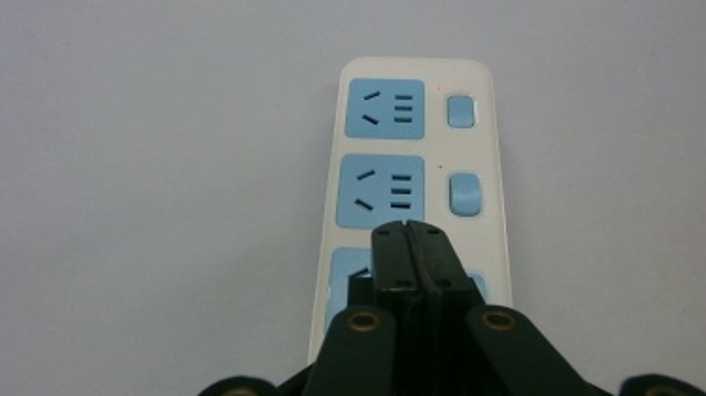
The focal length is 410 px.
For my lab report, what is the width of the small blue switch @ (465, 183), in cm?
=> 1.2 cm.
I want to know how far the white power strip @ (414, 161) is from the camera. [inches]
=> 6.7 in.
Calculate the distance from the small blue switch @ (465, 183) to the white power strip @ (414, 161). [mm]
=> 23 mm.
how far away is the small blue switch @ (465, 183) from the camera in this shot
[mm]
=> 166 mm.
